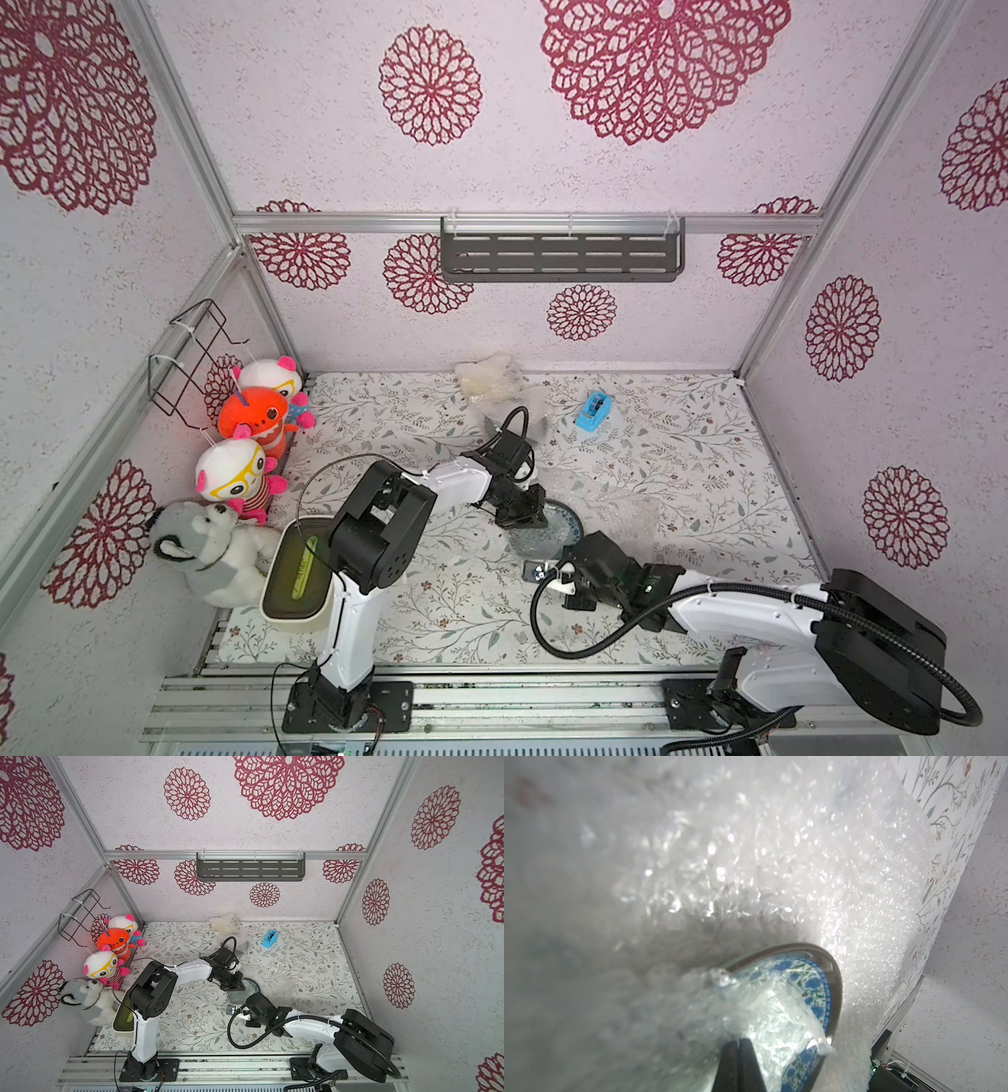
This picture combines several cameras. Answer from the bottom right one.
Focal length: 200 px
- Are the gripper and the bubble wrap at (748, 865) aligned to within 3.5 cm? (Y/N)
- N.
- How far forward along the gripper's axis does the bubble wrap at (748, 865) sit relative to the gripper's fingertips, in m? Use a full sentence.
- Moving straight along its axis, the tool tip reaches the level of the bubble wrap at (748, 865) after 0.012 m.
